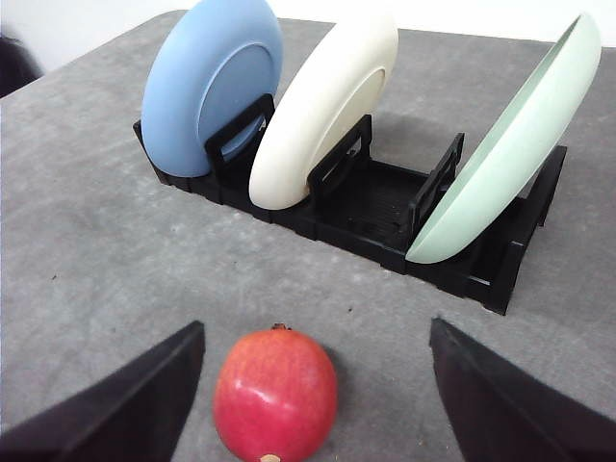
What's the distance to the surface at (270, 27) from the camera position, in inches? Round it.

Roughly 16 inches.

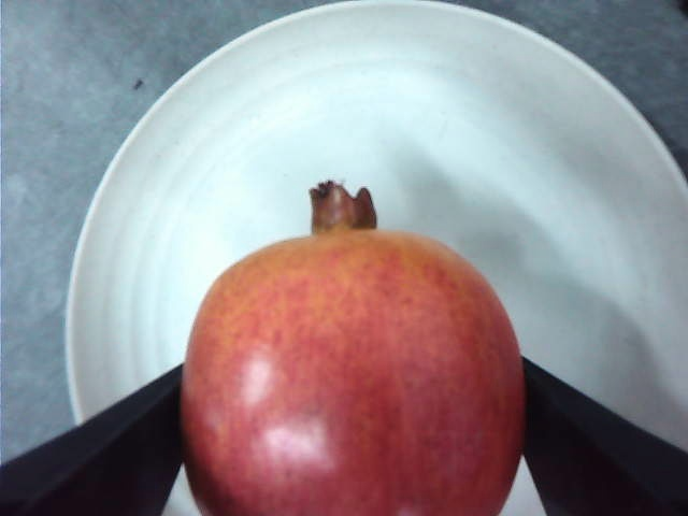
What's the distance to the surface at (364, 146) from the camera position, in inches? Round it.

Roughly 7 inches.

